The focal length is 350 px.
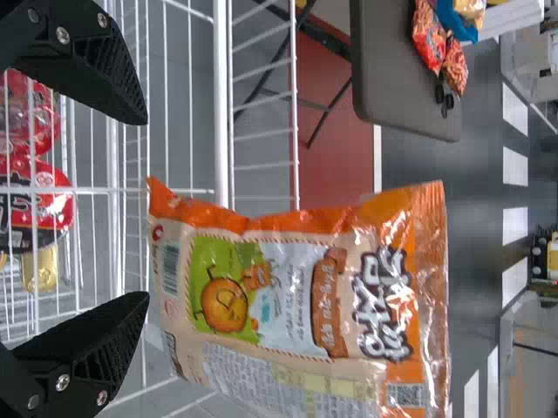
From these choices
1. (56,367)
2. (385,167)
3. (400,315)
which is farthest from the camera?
(385,167)

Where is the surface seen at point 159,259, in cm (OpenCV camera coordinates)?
(-8.4, 3.6, 23.5)

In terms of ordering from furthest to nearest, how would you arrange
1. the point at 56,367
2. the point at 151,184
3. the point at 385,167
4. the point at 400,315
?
the point at 385,167 > the point at 151,184 > the point at 400,315 > the point at 56,367

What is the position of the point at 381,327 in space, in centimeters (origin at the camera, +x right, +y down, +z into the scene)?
(5.3, 6.5, 18.3)

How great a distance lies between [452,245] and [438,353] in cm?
362.1

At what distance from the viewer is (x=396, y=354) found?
183 mm

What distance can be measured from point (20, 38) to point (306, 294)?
0.16 metres

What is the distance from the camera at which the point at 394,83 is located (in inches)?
37.84

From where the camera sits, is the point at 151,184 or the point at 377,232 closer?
the point at 377,232

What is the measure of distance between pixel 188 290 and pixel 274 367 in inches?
2.81

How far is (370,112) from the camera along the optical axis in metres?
0.88

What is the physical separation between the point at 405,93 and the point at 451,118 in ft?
1.21

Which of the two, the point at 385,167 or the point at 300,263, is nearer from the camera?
the point at 300,263

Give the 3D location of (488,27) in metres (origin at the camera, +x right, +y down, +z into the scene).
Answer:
(1.178, -1.033, 1.948)

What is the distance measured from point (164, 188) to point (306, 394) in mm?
177

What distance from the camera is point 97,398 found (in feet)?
0.36

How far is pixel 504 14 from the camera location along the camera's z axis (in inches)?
73.07

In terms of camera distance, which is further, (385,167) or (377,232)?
(385,167)

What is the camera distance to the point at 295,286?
19.6 cm

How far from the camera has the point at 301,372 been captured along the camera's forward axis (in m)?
0.20

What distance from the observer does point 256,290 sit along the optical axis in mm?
204

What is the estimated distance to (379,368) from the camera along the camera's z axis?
0.605ft

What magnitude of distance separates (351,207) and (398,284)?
0.05m
